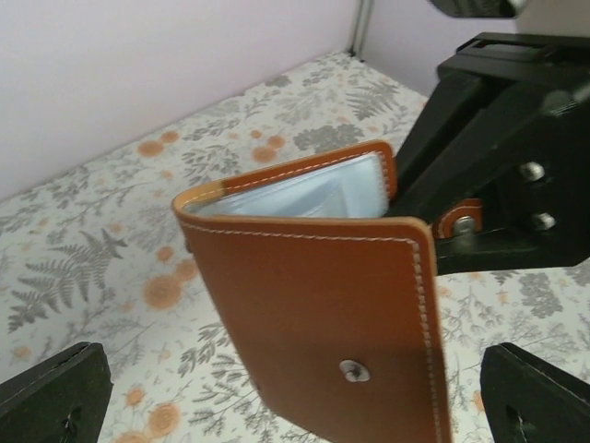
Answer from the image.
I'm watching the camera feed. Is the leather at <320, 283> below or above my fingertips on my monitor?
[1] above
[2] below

[1]

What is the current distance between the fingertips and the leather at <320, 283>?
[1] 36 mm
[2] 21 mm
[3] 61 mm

[2]

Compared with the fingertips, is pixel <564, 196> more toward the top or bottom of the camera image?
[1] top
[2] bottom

[1]

